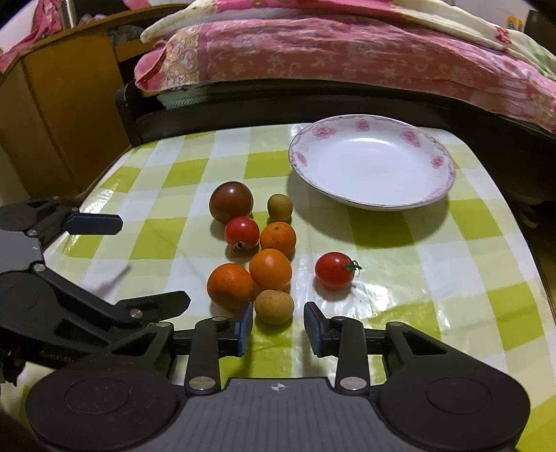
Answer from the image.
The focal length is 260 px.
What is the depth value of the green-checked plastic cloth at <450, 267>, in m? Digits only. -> 0.186
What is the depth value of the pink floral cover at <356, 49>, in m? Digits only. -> 0.268
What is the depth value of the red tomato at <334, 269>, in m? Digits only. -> 0.181
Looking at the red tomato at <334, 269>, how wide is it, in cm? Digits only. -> 2.9
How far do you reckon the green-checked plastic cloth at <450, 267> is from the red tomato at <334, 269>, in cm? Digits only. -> 10.8
